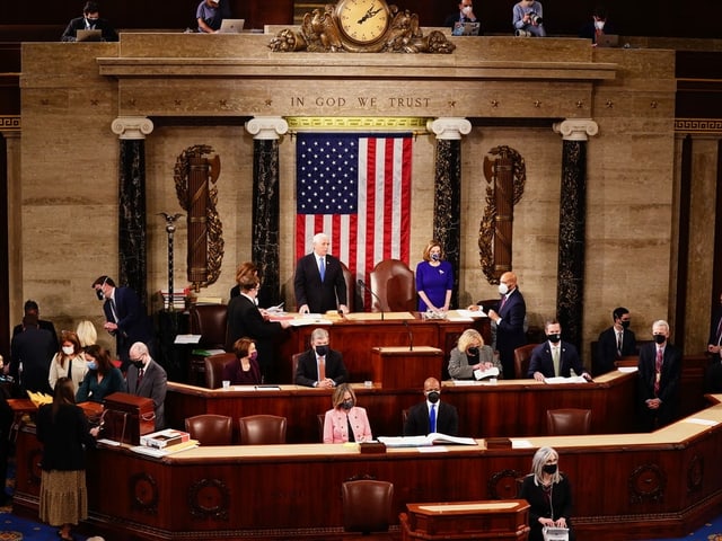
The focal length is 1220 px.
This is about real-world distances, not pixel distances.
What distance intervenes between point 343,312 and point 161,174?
3.54m

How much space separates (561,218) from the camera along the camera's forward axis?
16125mm

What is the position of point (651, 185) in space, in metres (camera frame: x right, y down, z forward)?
(3.83, -1.12, 16.12)

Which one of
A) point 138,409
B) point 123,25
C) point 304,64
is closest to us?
point 138,409

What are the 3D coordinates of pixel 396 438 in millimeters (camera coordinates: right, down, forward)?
(322, 1529, 11094)

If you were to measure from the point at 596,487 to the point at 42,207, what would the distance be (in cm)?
793

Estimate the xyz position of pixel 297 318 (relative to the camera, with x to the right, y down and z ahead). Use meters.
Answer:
(-0.71, 0.53, 13.54)

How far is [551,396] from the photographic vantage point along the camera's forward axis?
41.5 feet

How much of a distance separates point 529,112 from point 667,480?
5.98 m

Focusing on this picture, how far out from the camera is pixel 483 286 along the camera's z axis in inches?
647

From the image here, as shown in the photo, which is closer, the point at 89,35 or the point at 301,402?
the point at 301,402

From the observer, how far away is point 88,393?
12.0 m

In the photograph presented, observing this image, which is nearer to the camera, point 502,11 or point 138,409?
point 138,409

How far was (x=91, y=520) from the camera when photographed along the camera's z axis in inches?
438

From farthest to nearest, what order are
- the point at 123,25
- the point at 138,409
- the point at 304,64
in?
the point at 123,25, the point at 304,64, the point at 138,409

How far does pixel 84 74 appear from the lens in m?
15.2

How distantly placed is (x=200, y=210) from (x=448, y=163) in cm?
326

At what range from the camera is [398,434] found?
40.7 ft

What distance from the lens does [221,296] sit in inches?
630

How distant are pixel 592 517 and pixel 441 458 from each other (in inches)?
60.0

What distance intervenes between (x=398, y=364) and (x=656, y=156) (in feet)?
19.0

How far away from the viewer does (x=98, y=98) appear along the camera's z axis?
15.2 meters

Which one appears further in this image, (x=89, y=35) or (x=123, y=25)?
(x=123, y=25)
